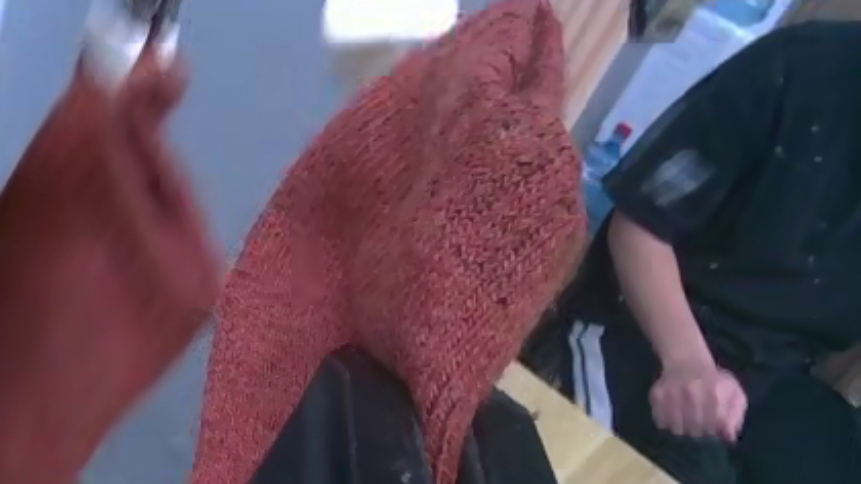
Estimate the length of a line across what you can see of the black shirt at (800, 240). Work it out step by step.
True span ≈ 41.0 cm
Edges: (779, 31), (813, 357)
Apparent span = √((813 − 779)² + (357 − 31)²) = 328 px
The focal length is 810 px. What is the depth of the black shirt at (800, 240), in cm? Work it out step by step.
Depth = focal length × true span ÷ apparent span = 810 × 41.0 ÷ 328 = 101.2 cm
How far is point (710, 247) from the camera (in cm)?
99.9
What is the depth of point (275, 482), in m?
0.067
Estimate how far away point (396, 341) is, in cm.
7.9
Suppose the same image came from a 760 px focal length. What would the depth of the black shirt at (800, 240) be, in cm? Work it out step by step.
Depth = focal length × true span ÷ apparent span = 760 × 41.0 ÷ 328 = 95.0 cm
